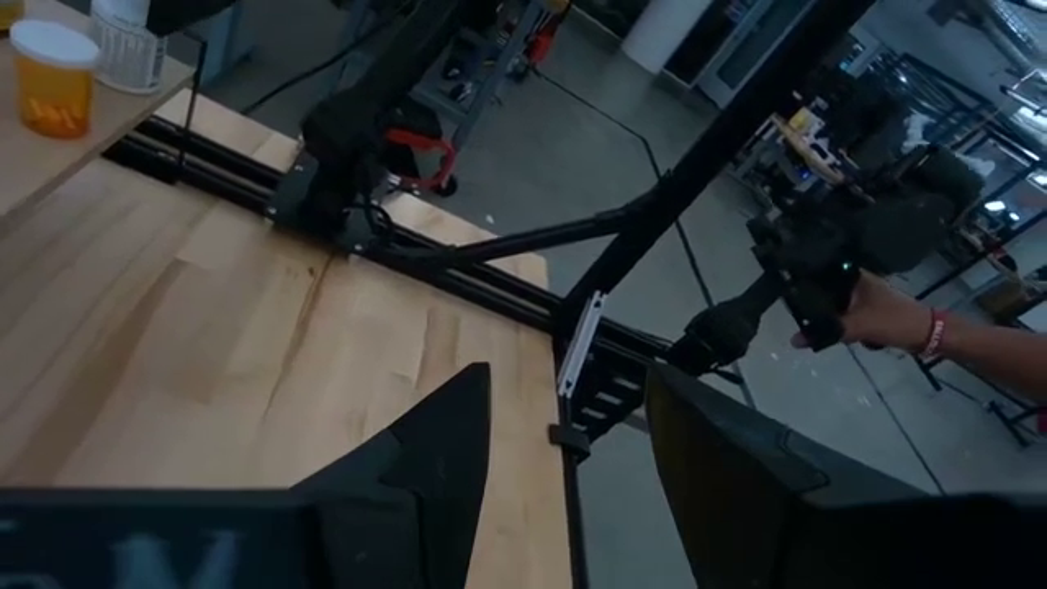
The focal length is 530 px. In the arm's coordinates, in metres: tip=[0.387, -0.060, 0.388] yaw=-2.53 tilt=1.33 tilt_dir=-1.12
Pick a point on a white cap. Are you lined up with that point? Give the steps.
White cap: pixel (44, 41)
Going straight down, the gripper lands: below the image
Offset right in the image ≈ -0.286 m
Offset up in the image ≈ 0.304 m
Image right, in the arm's axes = (cos(yaw), sin(yaw)) = (cos(-2.53), sin(-2.53)) = (-0.819, -0.574)
Image up, in the arm's axes = (-sin(yaw), cos(yaw)) = (0.574, -0.819)
Move = offset right × image right + offset up × image up = -0.286 × (-0.819, -0.574) + 0.304 × (0.574, -0.819) = (0.409, -0.085) m
New position = tip + move = (0.387, -0.060) + (0.409, -0.085) = (0.796, -0.145) m
Length of the move = √(0.409² + (-0.085)²) = 0.418 m
Lined up (within 0.02 m)? 0.418 ≥ 0.02, so no
